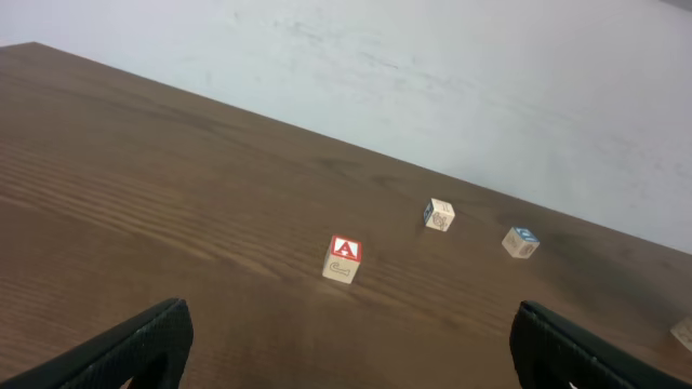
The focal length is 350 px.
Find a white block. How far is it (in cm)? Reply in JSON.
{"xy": [520, 242], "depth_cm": 46.4}
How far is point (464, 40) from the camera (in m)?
0.559
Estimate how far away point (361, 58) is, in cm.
58.1
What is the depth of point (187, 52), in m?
0.590
